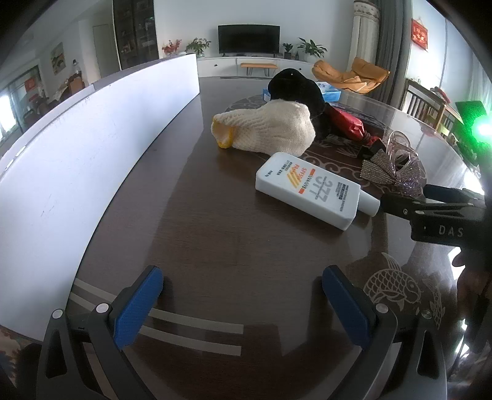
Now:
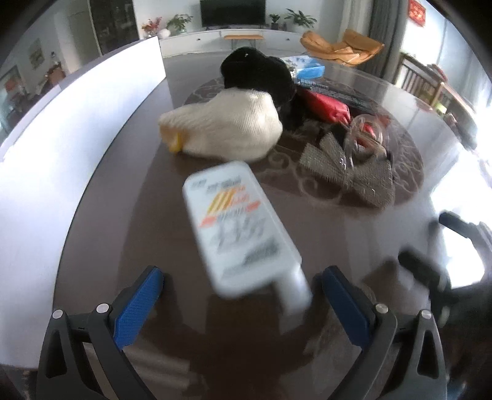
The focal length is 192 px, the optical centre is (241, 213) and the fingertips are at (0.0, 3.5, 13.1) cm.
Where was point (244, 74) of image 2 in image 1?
[289, 89]
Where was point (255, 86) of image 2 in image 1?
[298, 99]
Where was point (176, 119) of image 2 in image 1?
[232, 118]
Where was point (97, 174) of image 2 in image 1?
[133, 172]
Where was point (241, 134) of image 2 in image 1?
[288, 133]
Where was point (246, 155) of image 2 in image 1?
[289, 151]
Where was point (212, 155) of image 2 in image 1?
[260, 150]
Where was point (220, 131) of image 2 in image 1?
[271, 129]
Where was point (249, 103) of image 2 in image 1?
[295, 109]
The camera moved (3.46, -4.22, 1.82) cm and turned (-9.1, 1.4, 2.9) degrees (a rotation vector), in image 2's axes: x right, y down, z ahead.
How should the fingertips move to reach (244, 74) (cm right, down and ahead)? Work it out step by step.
Match in image 1: (289, 89)
Lens distortion: too large to triangulate
Depth by eye ≈ 11.3 cm
Right of the camera ≈ 0.2 cm
Down from the camera ≈ -10.2 cm
From the fingertips = (right, down, depth) - fingertips = (0.2, -10.2, 11.3) - (0.0, 3.5, 13.1) = (0.2, -13.7, -1.8) cm
Would closing now pinch that exact spot? no
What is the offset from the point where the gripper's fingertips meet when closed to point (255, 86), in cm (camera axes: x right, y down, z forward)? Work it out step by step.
Match in image 1: (298, 99)
Lens distortion: too large to triangulate
Depth by eye ≈ 11.8 cm
Right of the camera ≈ 1.1 cm
Down from the camera ≈ -9.3 cm
From the fingertips = (right, down, depth) - fingertips = (1.1, -9.3, 11.8) - (0.0, 3.5, 13.1) = (1.1, -12.8, -1.3) cm
Would closing now pinch that exact spot? no
